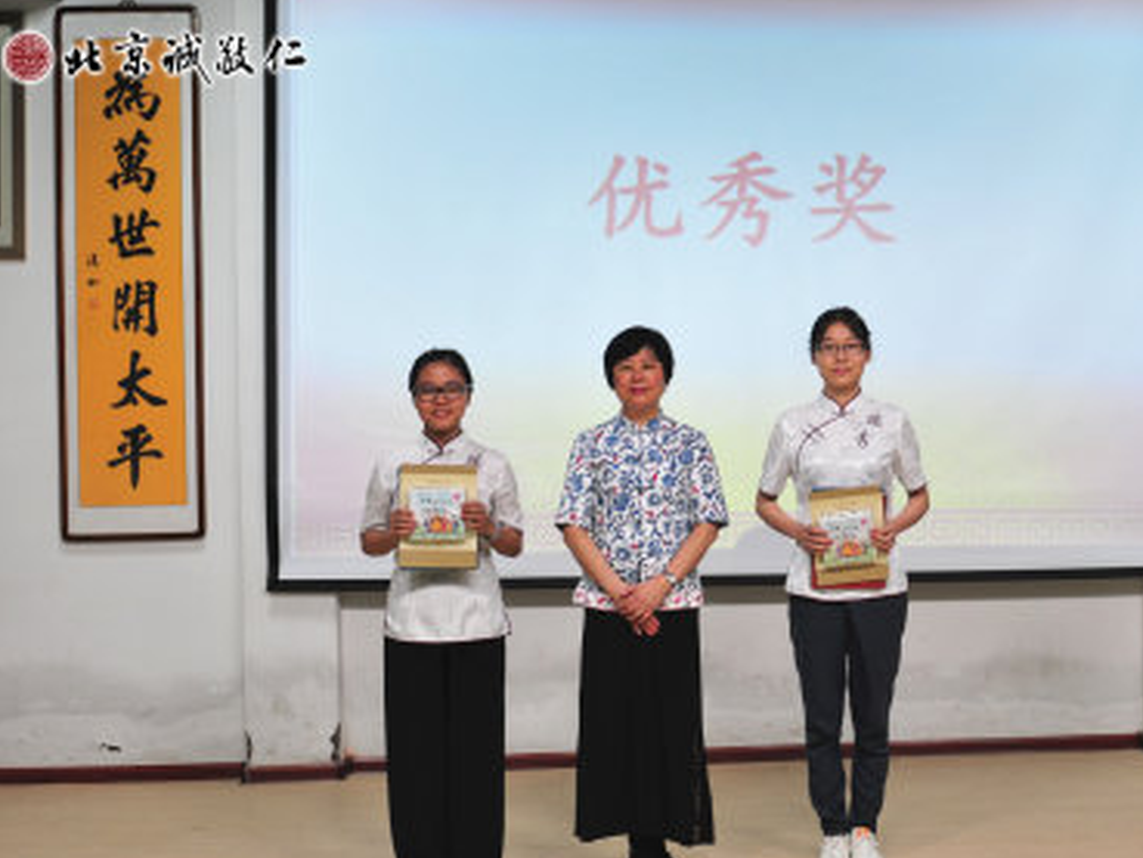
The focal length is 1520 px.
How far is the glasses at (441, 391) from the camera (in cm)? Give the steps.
Edges: (410, 393), (472, 393)
Actual size ~ 16.8 cm
Size in the image = 472 - 410 = 62 px
Distance from the camera = focal length * actual size / size in the image = 1520 * 16.8 / 62 = 411.9 cm
